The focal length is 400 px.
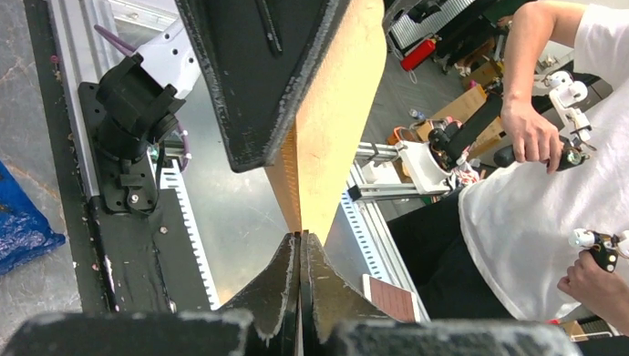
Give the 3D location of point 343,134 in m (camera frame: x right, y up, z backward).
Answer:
(0.011, 0.016, -0.149)

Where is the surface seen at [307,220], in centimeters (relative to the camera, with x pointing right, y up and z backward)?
(-0.3, -1.6, -14.2)

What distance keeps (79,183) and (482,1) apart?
162.31 inches

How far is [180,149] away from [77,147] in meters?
0.14

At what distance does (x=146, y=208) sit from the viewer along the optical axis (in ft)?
1.65

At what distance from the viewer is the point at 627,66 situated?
0.77m

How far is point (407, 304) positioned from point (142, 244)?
1.655 ft

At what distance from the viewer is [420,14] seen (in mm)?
3688

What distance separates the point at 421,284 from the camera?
3.664 feet

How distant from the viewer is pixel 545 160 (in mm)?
743

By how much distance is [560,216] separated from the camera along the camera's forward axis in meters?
0.82

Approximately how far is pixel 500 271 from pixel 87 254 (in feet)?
2.80

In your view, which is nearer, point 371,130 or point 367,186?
point 367,186

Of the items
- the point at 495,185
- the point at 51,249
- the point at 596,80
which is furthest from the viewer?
the point at 495,185

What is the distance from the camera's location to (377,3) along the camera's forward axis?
145mm

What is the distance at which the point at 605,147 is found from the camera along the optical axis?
0.77 m

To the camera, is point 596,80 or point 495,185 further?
point 495,185

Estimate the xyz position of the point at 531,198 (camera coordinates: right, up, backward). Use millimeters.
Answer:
(476, -45, -873)

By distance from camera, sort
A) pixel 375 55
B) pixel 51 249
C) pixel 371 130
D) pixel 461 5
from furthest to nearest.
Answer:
pixel 461 5 > pixel 371 130 > pixel 51 249 > pixel 375 55

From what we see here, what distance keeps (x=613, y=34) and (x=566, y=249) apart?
42.8cm

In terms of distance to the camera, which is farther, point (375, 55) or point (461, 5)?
point (461, 5)

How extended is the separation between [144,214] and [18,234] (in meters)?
0.15

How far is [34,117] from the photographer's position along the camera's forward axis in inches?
18.70
